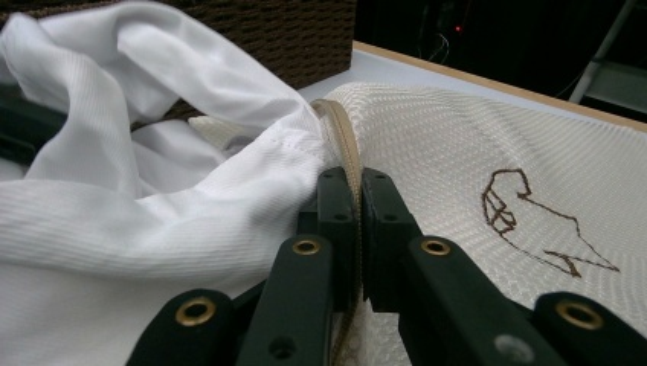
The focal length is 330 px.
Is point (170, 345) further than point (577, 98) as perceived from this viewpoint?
No

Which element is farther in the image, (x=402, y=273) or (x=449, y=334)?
(x=402, y=273)

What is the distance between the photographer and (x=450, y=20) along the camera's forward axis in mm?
1706

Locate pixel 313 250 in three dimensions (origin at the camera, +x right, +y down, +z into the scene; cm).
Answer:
(-0.2, 1.5, 7.1)

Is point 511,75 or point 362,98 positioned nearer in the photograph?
point 362,98

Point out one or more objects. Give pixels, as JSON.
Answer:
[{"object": "mesh", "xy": [458, 138]}]

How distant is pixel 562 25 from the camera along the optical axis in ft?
4.47

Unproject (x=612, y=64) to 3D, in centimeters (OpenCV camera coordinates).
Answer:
(111.8, -45.6, 127.2)

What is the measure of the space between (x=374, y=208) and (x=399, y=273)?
1.7 cm

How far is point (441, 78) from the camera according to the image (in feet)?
1.47

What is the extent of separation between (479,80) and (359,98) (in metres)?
0.34

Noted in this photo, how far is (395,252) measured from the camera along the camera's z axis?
7.8 cm

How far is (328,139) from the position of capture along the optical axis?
161mm

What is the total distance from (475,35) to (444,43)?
0.561 ft

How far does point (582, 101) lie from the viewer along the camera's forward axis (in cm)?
138.6

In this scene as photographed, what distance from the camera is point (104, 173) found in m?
0.13

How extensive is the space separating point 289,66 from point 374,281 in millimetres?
338

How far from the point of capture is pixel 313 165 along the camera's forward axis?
0.462ft
